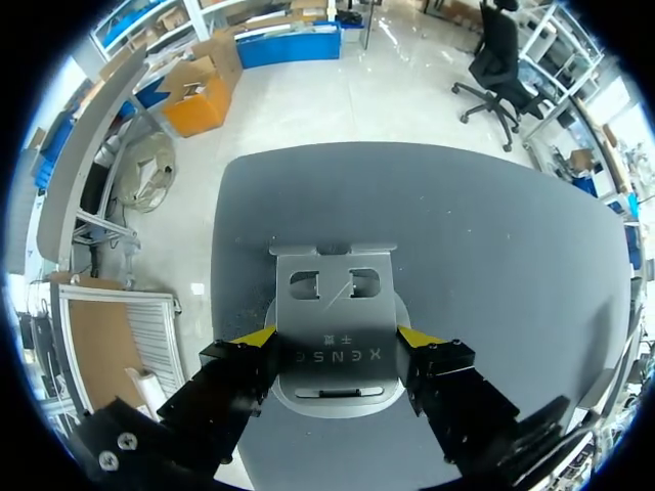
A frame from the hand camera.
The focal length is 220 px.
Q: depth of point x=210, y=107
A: 885 millimetres.
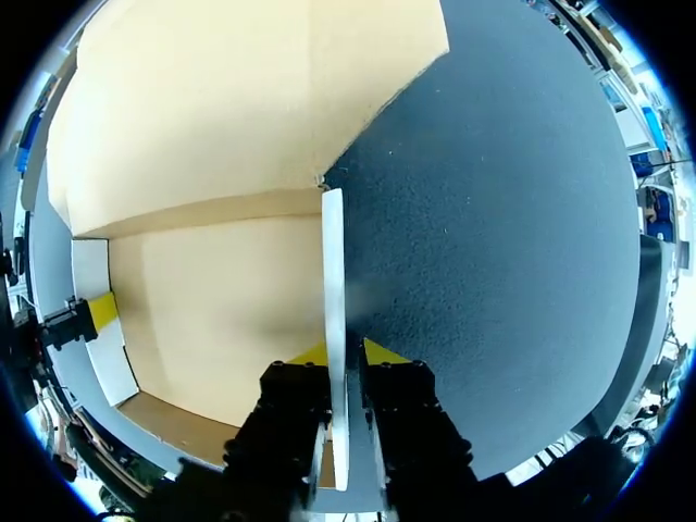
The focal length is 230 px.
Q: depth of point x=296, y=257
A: 107 millimetres.
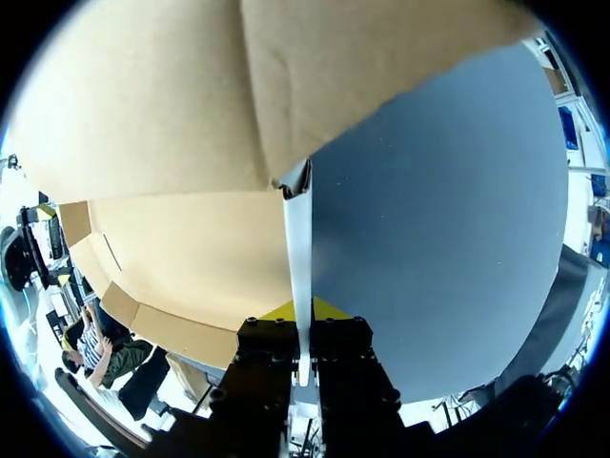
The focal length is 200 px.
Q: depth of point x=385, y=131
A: 150 millimetres.
